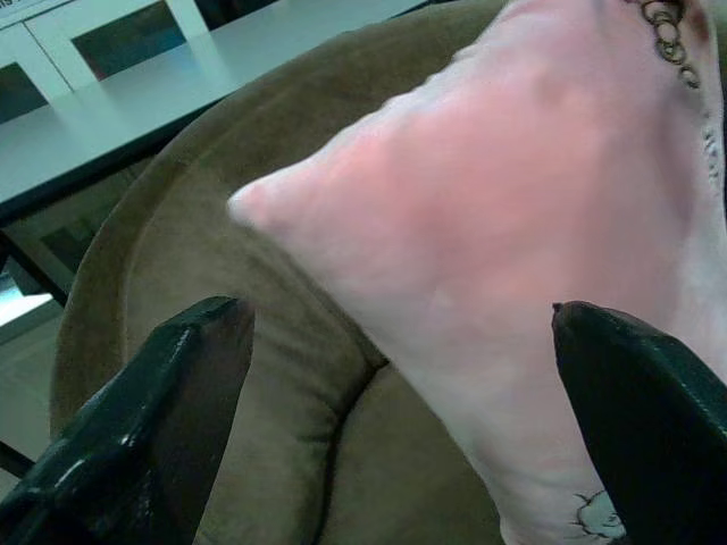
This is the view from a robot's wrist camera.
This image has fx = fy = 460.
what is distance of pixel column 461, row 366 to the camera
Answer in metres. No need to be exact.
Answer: 0.26 metres.
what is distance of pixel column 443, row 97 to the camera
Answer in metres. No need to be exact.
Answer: 0.23 metres.
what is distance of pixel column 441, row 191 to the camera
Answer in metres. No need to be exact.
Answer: 0.23 metres.
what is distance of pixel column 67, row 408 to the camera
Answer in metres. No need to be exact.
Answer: 0.37 metres.
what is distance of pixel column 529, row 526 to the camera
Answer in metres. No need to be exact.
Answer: 0.33 metres.
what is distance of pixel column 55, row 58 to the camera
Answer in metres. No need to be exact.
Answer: 1.06 metres.
